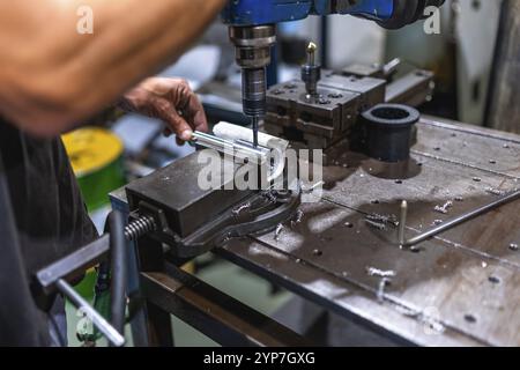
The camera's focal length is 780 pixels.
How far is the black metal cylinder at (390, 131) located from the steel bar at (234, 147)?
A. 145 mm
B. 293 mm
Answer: B
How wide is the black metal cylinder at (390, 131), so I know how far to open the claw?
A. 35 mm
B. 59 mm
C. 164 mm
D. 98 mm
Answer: D
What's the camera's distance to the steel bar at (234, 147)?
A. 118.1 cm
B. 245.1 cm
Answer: A
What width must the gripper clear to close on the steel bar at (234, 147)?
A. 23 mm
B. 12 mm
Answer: A
